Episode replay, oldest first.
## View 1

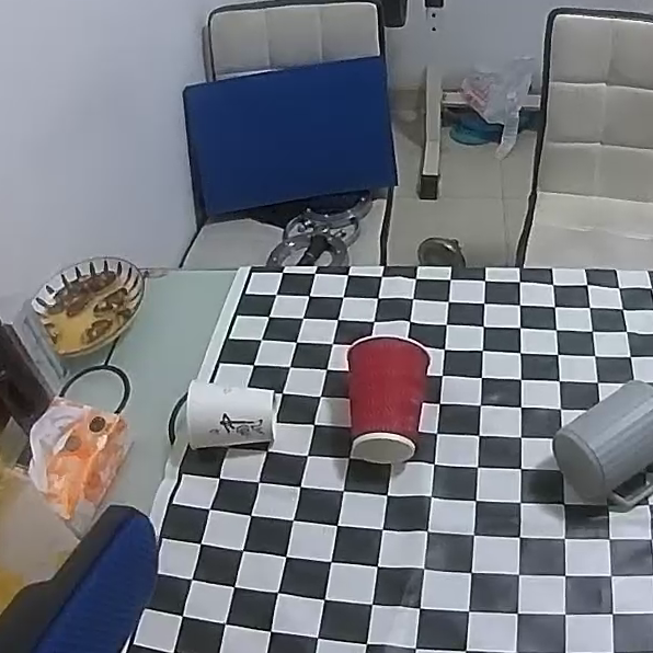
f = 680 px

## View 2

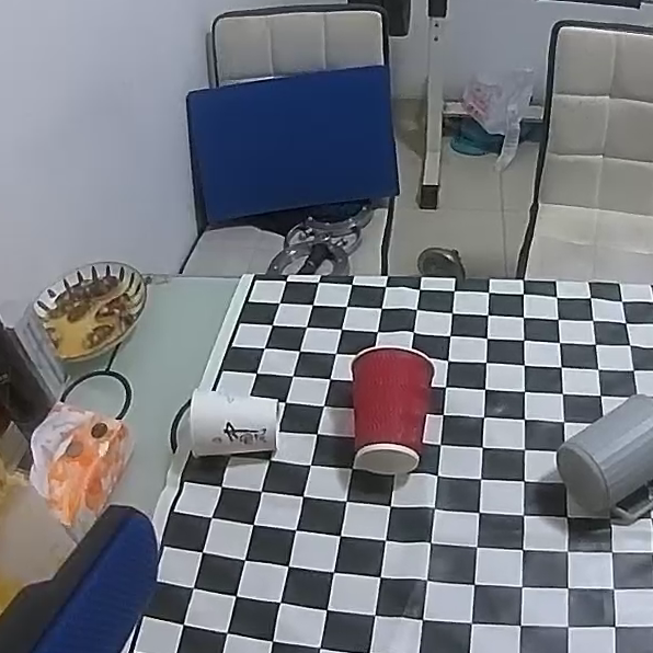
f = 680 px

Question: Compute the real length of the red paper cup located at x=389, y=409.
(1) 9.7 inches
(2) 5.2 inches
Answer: 2

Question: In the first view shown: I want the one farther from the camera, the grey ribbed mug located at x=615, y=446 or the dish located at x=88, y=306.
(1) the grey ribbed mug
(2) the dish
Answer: 2

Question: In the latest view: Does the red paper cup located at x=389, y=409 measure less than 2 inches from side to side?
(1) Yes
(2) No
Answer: 2

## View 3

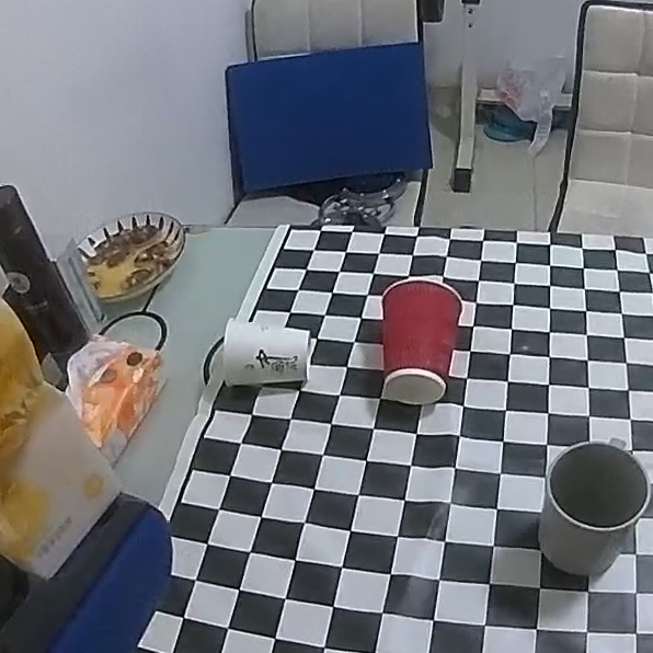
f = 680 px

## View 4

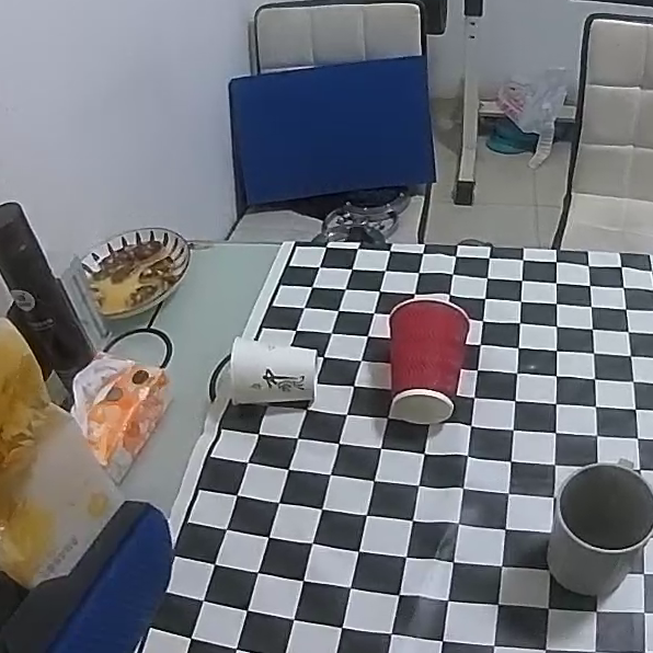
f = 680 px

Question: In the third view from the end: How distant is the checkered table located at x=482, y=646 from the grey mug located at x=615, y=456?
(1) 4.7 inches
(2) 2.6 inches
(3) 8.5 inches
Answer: 3

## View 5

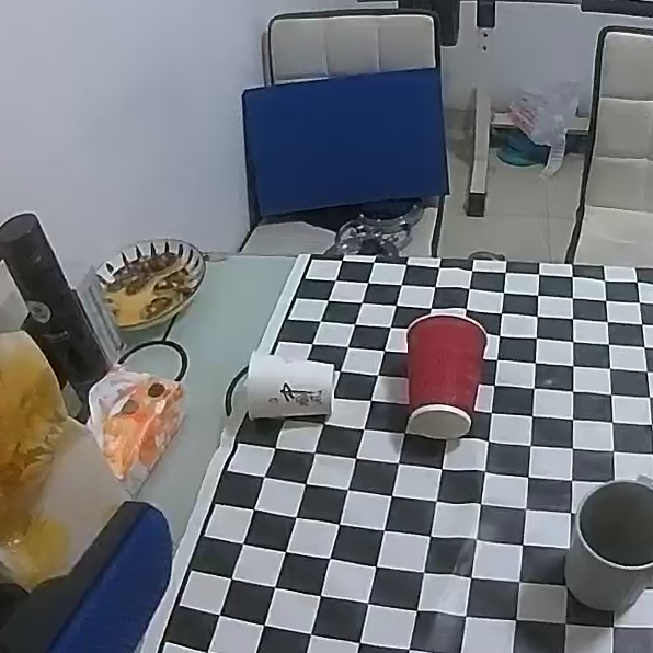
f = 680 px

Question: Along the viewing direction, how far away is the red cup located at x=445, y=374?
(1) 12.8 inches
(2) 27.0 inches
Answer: 2

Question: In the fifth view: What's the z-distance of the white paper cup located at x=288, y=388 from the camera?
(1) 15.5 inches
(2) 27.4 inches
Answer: 2

